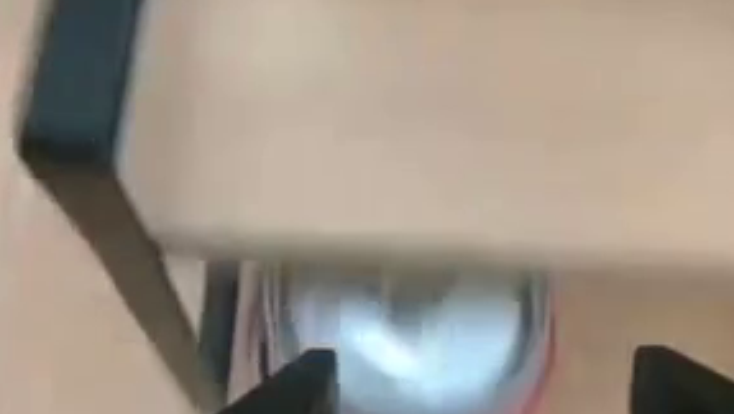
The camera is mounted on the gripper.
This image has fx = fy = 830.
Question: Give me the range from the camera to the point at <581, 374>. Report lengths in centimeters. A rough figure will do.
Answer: 27cm

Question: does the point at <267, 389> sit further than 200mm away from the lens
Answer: No

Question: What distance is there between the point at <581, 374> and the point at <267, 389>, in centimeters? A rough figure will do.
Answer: 20cm

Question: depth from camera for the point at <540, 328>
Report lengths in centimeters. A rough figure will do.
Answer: 16cm

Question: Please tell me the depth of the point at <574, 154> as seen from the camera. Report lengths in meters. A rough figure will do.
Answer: 0.14m

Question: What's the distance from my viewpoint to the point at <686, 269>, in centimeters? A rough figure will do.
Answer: 14cm

